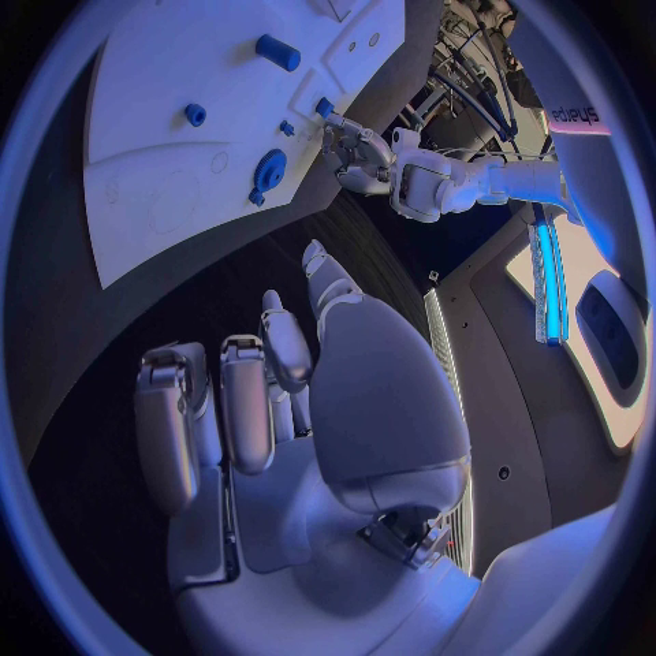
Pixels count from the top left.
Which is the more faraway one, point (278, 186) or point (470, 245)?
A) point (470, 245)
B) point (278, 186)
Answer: A
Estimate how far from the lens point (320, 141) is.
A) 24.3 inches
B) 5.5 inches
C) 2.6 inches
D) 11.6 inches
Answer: D
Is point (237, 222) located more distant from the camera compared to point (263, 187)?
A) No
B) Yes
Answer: B
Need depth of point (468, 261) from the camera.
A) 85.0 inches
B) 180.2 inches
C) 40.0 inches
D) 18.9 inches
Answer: A
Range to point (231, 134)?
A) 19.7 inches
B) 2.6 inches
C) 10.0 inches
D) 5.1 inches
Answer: D
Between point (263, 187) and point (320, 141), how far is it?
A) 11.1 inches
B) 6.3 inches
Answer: B
